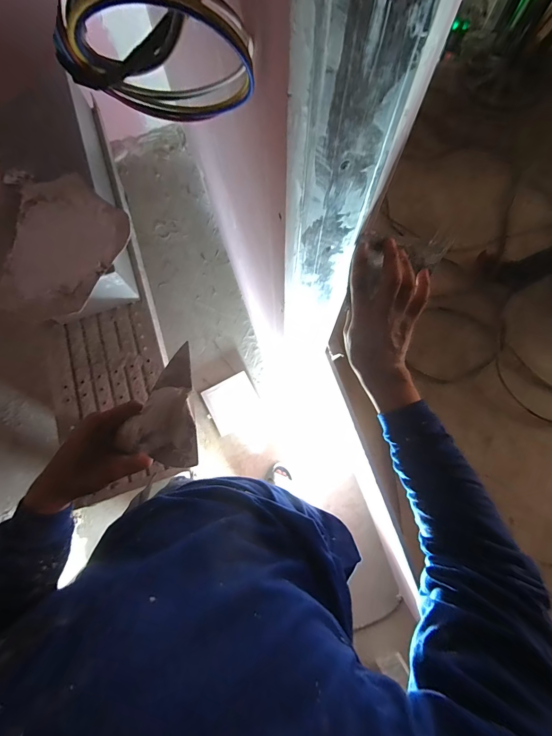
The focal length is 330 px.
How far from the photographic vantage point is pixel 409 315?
1.300 ft

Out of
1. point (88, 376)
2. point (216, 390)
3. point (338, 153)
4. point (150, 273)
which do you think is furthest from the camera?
point (150, 273)

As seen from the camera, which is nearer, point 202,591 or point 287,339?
point 202,591

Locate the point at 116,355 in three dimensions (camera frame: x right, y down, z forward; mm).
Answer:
(-594, -47, 1213)

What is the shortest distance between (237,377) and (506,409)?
3.868ft

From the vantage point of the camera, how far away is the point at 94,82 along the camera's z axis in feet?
0.73

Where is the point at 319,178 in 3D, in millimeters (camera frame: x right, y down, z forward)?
(35, -151, 259)

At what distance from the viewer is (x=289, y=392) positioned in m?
1.51

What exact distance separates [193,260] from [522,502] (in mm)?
1851

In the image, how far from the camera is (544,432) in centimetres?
139.0

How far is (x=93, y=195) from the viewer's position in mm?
1111

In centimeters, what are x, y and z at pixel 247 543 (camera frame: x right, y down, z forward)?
(-2.9, 18.1, 33.5)

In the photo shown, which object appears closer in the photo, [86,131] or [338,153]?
[338,153]

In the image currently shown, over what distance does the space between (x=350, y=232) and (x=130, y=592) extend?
378 mm

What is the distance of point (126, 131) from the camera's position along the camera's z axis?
1.98m

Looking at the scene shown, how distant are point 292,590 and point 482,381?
1.46 metres

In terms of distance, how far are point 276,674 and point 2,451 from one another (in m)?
1.78

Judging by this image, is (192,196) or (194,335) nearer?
(194,335)

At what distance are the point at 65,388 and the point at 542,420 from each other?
1.91 m

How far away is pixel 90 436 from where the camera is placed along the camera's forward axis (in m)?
0.35

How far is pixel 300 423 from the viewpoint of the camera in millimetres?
1433

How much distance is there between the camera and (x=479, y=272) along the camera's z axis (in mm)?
1633

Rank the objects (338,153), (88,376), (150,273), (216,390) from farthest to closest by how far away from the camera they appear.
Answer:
(150,273), (216,390), (88,376), (338,153)
